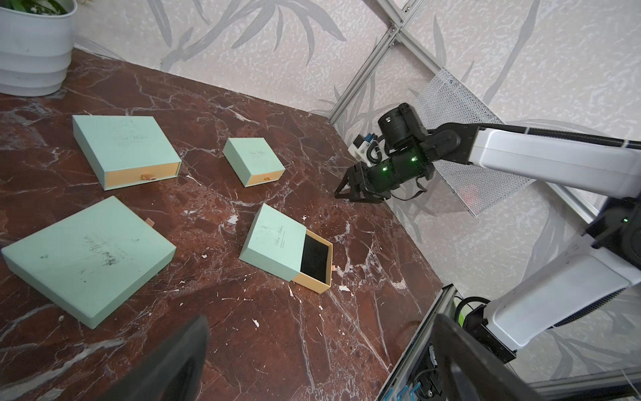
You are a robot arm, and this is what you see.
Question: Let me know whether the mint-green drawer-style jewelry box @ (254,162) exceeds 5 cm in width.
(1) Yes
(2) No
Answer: (1)

